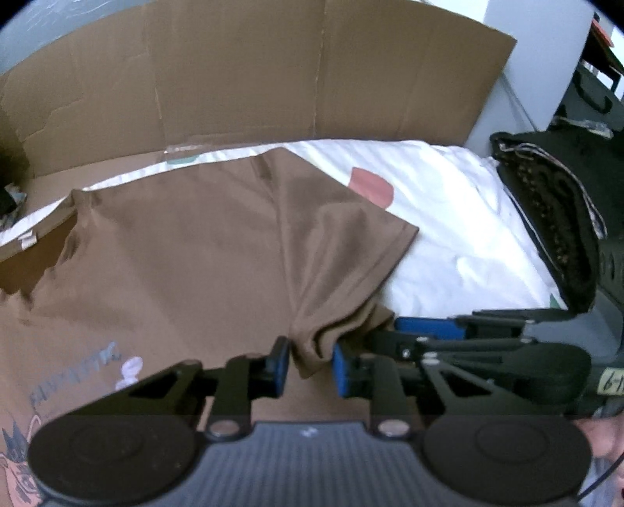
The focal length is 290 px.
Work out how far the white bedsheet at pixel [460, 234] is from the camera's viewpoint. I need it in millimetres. Depth: 276 millimetres.
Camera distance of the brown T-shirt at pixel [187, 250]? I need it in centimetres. I'd say 22.8 centimetres.
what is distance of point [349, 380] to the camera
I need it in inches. Close to 3.6 inches.
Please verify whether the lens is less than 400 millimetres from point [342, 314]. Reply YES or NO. YES.
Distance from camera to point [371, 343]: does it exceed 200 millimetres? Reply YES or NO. NO.
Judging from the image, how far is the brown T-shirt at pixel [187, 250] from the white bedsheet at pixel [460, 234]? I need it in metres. Estimated: 0.265 metres.
